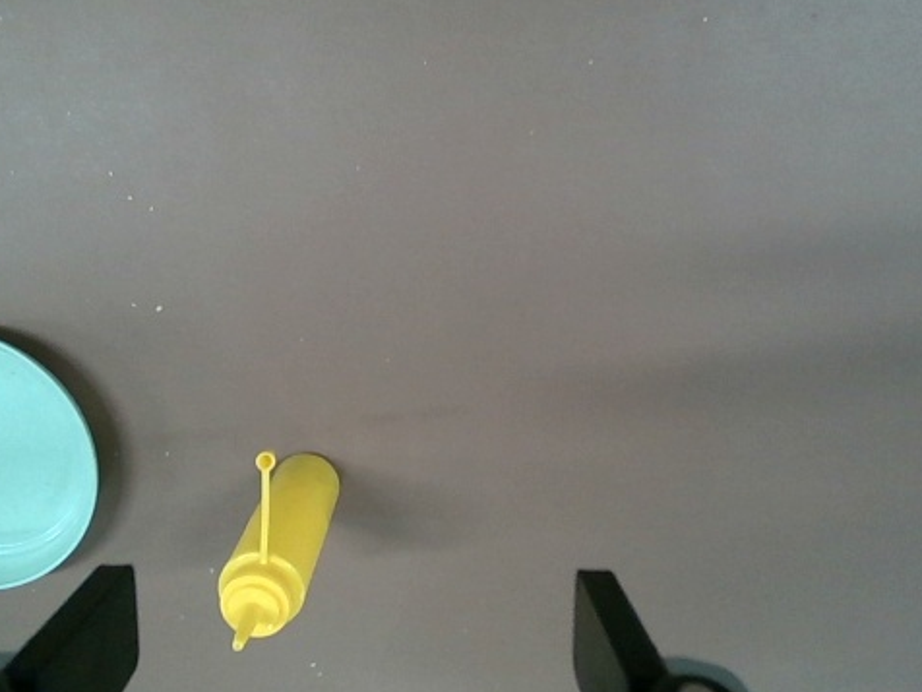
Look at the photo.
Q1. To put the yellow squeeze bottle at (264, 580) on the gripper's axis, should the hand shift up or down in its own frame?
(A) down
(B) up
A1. A

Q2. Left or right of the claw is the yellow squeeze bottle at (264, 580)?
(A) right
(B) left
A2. B

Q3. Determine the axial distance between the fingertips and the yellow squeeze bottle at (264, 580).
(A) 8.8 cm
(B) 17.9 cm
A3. A

